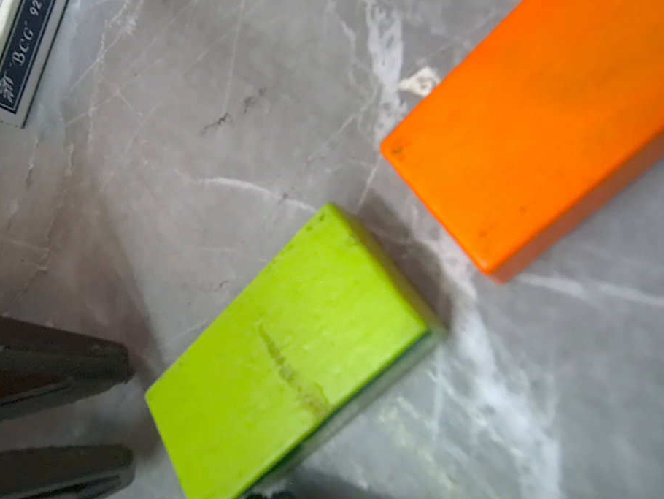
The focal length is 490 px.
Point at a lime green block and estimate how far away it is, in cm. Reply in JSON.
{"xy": [330, 315], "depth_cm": 8.7}
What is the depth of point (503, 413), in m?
0.082
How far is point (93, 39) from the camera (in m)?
0.175
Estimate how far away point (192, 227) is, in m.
0.130
